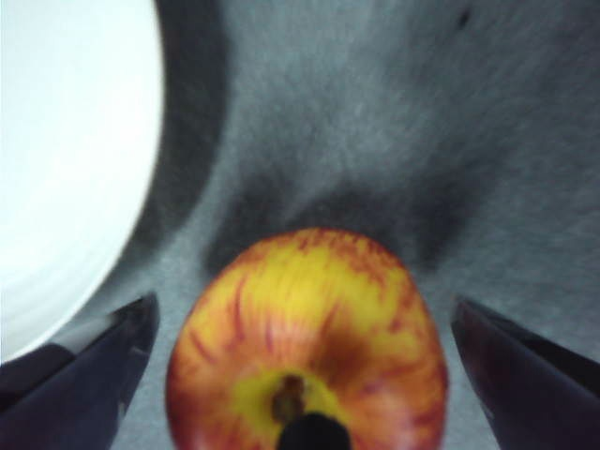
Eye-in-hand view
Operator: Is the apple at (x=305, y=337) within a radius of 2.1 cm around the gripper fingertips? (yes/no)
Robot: No.
